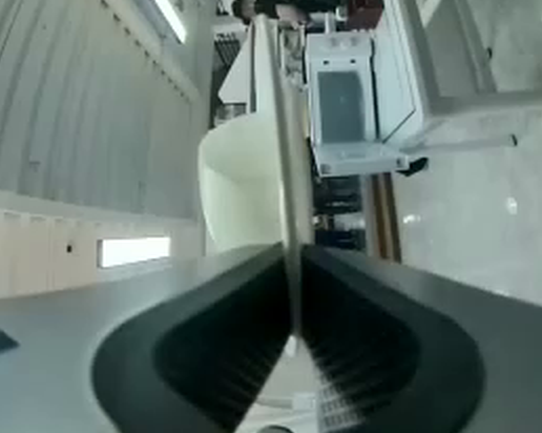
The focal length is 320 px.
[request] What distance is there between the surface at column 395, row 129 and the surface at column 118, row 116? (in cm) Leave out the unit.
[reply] 274.6
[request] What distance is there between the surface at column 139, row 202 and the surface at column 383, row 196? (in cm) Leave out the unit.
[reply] 292.5
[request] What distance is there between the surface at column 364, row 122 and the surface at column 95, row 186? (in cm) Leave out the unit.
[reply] 236.9
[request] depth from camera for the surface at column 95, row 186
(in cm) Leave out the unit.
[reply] 262.0
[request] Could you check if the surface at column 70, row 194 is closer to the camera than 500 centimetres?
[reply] yes
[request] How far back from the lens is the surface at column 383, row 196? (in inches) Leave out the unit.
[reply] 160.8
